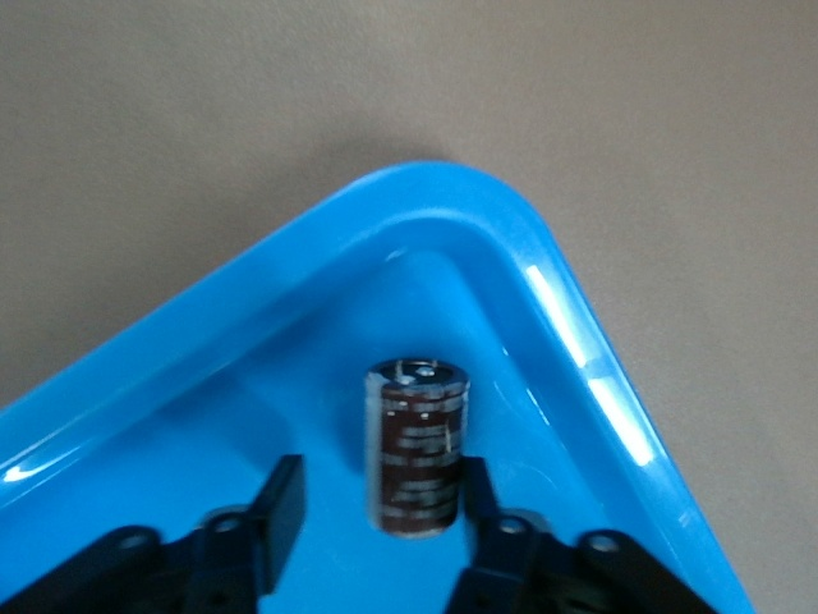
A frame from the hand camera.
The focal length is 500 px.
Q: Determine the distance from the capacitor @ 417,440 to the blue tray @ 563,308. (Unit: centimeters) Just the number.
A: 5.1
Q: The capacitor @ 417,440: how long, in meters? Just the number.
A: 0.050
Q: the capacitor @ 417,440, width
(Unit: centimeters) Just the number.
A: 2.7
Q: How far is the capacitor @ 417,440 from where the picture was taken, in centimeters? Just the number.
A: 13.2
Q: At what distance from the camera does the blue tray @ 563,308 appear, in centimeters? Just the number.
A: 12.5
